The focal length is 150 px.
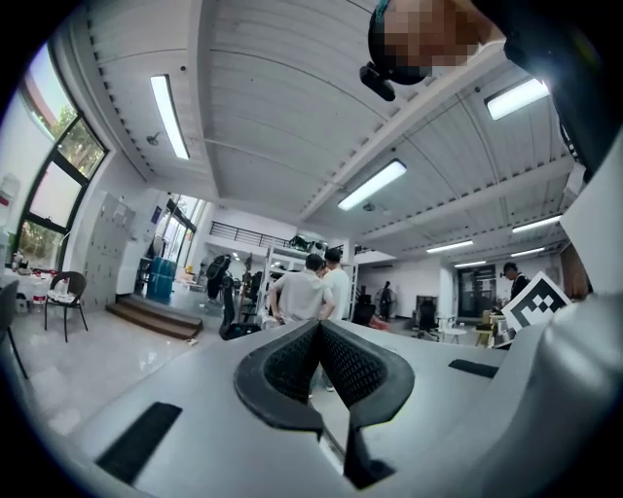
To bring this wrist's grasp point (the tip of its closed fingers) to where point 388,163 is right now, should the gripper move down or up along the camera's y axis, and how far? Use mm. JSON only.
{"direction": "up", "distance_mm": 929}

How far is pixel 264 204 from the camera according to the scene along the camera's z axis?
3.065m

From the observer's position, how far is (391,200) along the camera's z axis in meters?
2.363

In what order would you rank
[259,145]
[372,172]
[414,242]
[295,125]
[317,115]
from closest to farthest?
[317,115] < [295,125] < [259,145] < [372,172] < [414,242]

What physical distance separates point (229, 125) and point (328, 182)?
157.3 cm

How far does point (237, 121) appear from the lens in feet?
4.104

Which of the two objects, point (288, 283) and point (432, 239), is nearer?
point (288, 283)

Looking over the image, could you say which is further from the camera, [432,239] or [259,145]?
[432,239]

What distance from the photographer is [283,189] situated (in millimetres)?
2485

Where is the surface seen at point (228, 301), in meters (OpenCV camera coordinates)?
(-1.089, 0.684, 1.674)

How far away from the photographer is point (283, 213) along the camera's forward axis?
3.225 meters

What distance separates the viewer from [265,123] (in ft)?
4.260

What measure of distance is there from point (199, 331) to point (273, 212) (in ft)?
8.940

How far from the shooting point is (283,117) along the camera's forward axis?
1231mm

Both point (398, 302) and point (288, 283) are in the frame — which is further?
point (398, 302)

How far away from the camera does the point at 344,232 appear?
3.770 metres

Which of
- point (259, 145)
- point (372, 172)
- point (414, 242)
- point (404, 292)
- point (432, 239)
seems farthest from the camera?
point (404, 292)

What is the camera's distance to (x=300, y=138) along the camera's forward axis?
1493mm

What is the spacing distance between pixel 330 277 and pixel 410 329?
4.702 metres

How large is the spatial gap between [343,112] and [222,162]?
1.883 meters

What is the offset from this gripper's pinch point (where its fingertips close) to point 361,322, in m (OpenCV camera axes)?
(0.916, 1.376, 2.451)

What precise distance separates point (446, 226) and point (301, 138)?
11.593 feet

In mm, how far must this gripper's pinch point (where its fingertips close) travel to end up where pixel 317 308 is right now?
1269

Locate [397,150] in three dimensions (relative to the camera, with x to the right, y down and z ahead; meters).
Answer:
(0.999, -1.160, 1.413)

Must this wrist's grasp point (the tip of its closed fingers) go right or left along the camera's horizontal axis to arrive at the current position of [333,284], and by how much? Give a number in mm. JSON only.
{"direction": "right", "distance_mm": 202}

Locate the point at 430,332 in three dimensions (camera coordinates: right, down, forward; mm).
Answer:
(3370, 2427, 3208)

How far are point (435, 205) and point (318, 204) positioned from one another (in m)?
2.182
